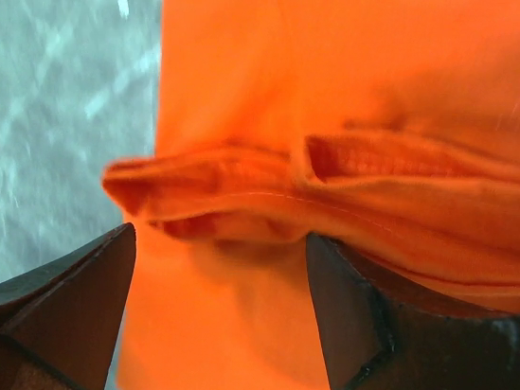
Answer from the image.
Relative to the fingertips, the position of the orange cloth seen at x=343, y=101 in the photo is higher.
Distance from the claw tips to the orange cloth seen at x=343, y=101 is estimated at 2.7 inches.
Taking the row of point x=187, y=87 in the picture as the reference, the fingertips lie below it.
